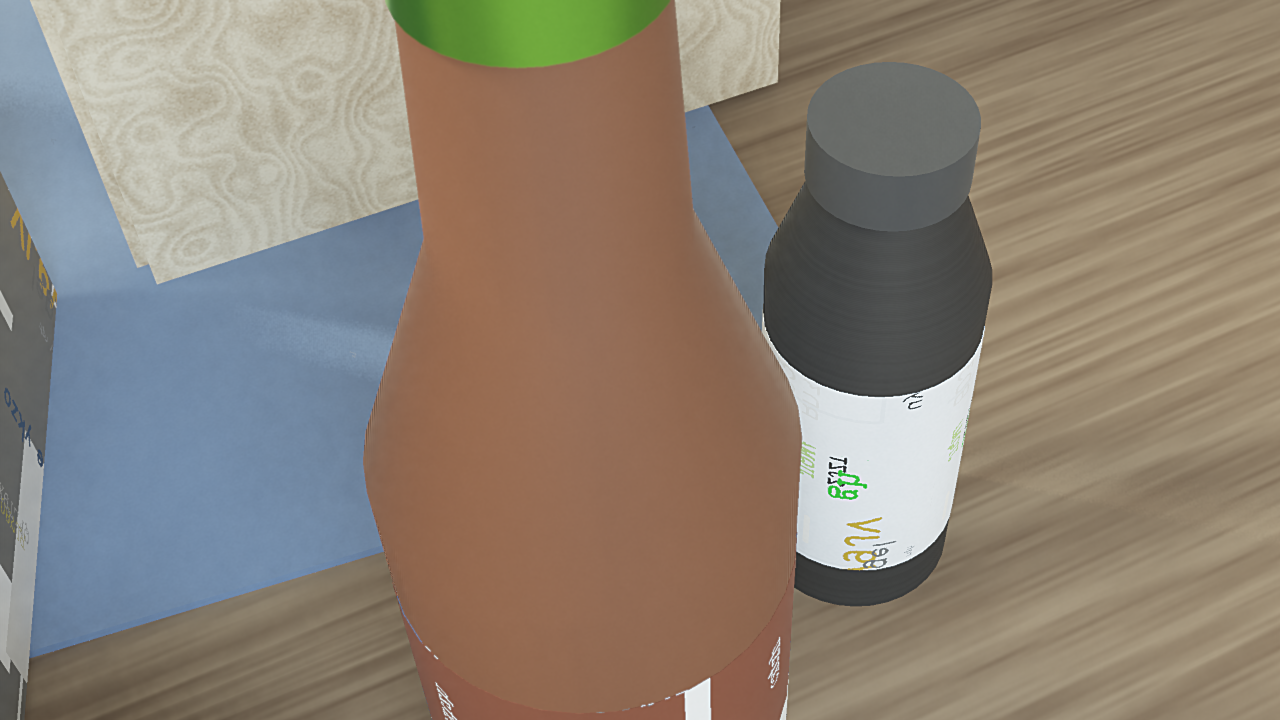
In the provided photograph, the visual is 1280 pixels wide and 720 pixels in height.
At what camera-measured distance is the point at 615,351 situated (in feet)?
0.60

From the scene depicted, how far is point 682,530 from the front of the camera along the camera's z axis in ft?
0.65

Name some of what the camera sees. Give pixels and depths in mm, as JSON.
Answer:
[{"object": "bottle", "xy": [879, 325], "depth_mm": 291}]

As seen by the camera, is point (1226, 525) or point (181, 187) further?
point (181, 187)

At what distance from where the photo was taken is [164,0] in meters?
0.37

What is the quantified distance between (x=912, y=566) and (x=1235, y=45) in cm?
22.2

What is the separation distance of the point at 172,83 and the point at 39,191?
0.09 m

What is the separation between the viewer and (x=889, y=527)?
337 millimetres

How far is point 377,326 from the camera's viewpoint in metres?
0.42

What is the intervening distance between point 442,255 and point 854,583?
0.644 ft

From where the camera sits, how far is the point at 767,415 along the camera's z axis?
0.675 feet

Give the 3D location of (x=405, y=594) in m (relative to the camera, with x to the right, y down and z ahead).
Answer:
(-0.032, 0.032, 0.219)

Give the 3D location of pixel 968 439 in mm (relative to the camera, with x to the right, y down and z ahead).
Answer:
(79, 19, 389)

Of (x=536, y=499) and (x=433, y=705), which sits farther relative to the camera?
(x=433, y=705)

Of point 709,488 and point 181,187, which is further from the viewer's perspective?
point 181,187

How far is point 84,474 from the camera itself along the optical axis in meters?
0.39

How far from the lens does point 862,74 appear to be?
0.942 ft

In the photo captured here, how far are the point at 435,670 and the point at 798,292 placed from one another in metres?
0.11
